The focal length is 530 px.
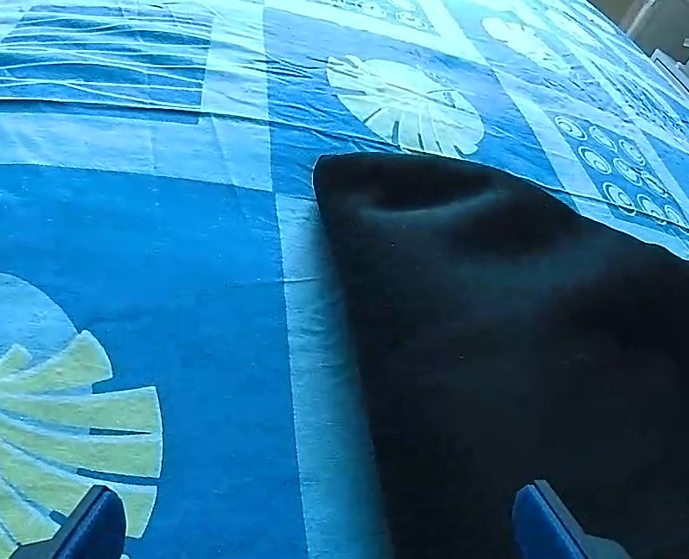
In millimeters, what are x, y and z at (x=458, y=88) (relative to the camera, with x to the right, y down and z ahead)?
(95, -161, 420)

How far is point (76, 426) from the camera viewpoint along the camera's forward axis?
0.15 meters

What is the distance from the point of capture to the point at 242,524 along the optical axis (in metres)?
0.15

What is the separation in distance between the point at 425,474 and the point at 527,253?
0.386 ft

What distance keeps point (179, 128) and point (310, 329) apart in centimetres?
13.4

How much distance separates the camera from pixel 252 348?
0.19 metres

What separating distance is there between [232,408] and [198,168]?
124 mm

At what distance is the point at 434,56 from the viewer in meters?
0.45

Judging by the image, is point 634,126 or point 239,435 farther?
point 634,126

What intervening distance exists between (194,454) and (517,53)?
1.875ft

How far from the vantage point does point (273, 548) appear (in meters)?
0.15

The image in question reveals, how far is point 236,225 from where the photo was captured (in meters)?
0.23

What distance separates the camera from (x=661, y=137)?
586mm

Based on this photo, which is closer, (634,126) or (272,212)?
(272,212)

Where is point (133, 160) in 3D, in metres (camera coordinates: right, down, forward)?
(-0.099, -0.059, 0.236)

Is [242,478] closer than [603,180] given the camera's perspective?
Yes

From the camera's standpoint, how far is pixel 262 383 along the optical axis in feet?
0.61

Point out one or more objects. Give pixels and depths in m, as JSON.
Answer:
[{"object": "blue patterned bed", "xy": [18, 219], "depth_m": 0.192}, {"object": "black pants", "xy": [537, 349], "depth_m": 0.191}]
